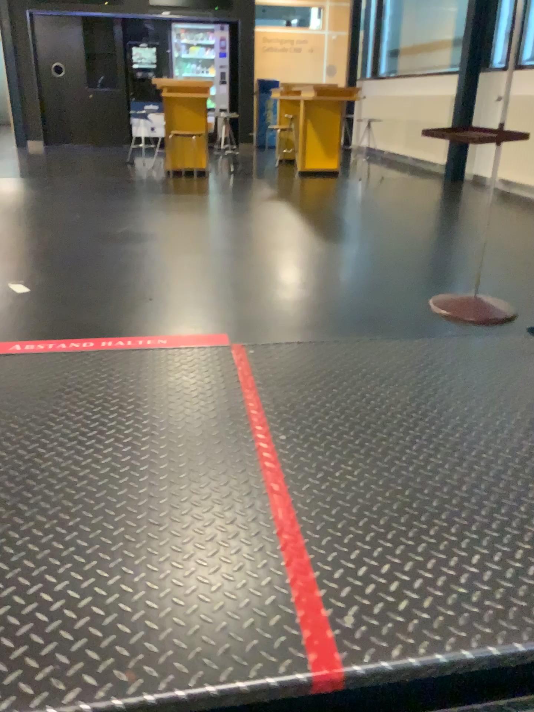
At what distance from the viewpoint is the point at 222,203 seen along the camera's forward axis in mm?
4566

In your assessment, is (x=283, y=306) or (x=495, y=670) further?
(x=283, y=306)

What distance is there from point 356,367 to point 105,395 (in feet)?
2.57

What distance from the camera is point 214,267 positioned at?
2936 millimetres

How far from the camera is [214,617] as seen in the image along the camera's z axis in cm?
97

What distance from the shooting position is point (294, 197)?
4.84 m

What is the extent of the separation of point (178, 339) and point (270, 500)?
92cm

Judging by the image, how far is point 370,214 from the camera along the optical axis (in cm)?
427

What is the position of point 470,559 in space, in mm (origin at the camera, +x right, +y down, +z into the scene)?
(385, 398, 1104)

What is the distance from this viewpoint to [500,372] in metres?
1.87

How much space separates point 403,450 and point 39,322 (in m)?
1.47

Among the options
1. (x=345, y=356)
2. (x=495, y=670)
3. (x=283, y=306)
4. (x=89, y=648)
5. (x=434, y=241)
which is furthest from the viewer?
(x=434, y=241)

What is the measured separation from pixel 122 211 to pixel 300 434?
3.19m

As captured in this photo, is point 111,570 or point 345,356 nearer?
point 111,570

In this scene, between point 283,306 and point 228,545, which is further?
point 283,306

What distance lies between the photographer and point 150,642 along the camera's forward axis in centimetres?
92

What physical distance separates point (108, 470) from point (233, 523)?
342mm

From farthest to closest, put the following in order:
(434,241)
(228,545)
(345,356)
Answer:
(434,241) → (345,356) → (228,545)

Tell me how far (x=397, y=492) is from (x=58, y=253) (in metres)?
2.50

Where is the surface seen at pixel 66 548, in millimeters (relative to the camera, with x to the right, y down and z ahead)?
(-378, 379, 1110)

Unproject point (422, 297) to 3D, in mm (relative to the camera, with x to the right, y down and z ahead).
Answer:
(686, -221, 2557)

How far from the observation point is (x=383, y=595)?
1.02 meters

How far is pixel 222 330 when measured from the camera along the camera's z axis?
7.02ft
